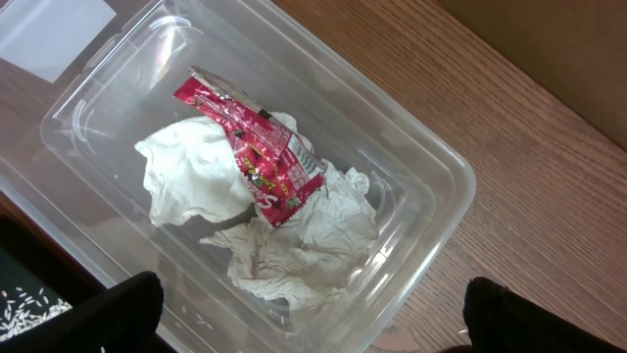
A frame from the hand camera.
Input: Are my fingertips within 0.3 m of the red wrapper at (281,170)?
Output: Yep
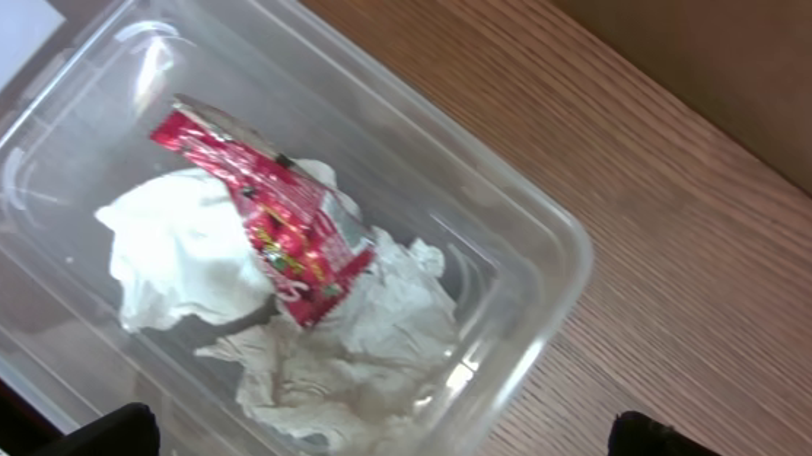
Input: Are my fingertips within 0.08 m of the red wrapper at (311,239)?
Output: Nope
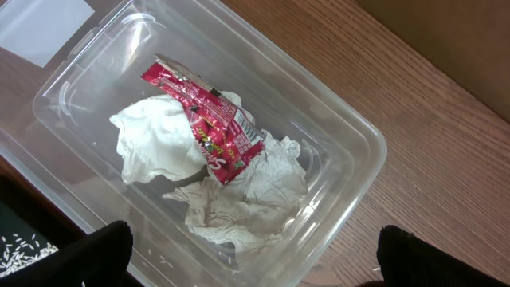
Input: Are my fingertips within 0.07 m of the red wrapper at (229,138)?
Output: Nope
